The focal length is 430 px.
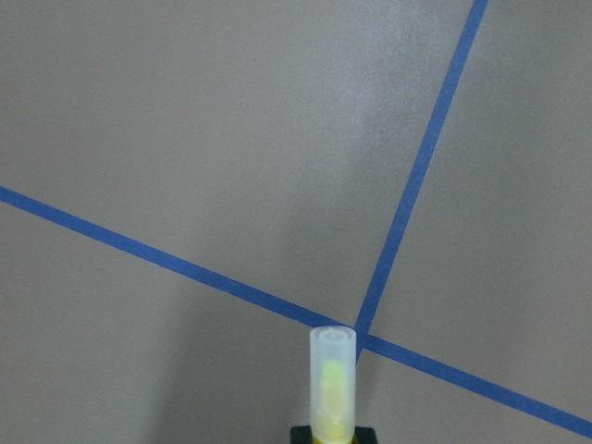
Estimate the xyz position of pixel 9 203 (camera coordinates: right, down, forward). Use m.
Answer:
(-0.210, -0.012, 0.312)

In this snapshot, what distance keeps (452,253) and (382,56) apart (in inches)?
5.93

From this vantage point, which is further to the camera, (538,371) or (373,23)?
(373,23)

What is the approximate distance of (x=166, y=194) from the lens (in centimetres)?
30.7

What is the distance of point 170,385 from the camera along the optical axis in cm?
29.0

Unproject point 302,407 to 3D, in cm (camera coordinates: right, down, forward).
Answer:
(0.4, 12.5, 28.4)

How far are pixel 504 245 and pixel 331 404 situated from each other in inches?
7.82

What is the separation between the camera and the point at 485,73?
307 millimetres

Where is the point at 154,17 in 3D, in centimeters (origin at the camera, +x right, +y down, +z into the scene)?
(-10.8, -15.5, 32.5)

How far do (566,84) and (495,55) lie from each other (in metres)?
0.054

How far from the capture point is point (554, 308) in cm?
28.4

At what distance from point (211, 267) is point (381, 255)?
11.9 centimetres

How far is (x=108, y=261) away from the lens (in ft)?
0.995

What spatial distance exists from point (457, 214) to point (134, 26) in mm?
277

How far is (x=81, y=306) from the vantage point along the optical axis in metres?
0.300

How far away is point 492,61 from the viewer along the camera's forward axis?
0.307 m

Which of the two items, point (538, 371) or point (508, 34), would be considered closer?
point (538, 371)

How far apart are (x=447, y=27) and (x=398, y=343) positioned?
0.230 m

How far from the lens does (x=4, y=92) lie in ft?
1.061

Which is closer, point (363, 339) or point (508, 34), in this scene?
point (363, 339)

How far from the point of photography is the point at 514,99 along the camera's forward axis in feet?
0.995
